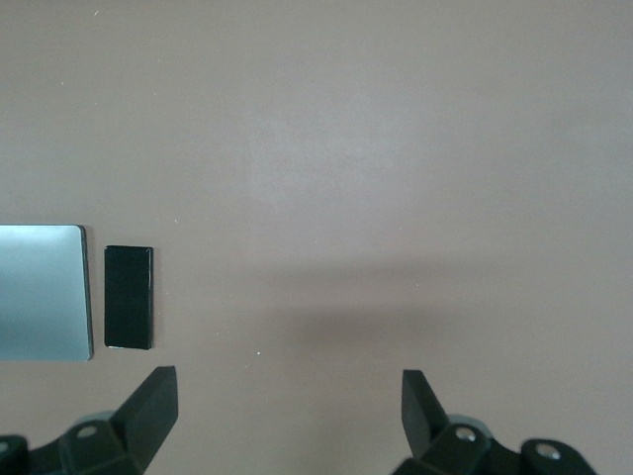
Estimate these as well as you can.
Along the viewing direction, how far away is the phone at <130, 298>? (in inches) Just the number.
22.7

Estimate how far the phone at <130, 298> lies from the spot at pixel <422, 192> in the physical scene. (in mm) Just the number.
462

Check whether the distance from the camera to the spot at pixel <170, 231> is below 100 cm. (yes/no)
Yes.

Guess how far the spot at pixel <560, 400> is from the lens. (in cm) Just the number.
56.2

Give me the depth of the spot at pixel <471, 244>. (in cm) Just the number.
54.9

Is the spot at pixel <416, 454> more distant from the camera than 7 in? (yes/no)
No.

